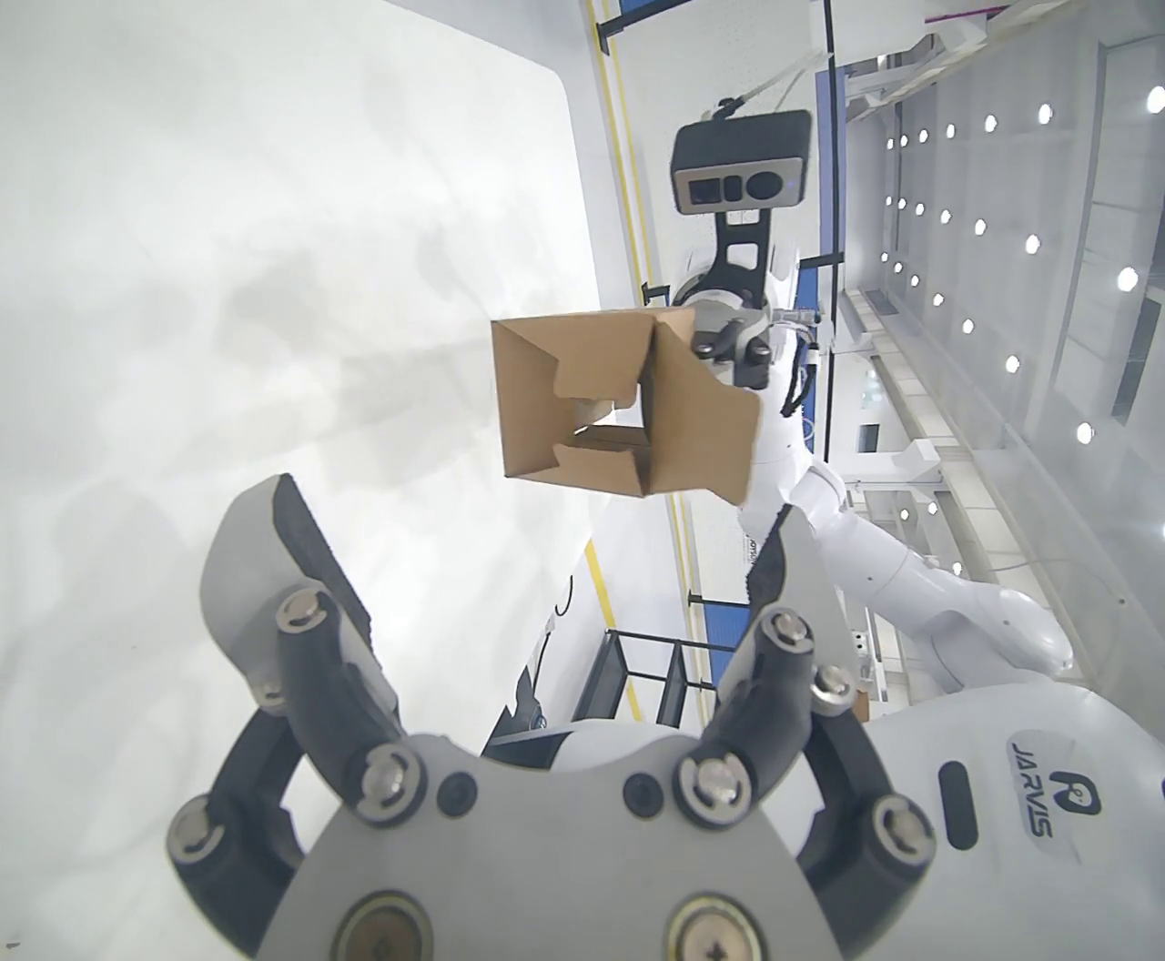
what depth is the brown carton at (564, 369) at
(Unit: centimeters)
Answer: 19.3 centimeters
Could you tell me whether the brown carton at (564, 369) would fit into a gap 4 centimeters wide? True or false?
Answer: false
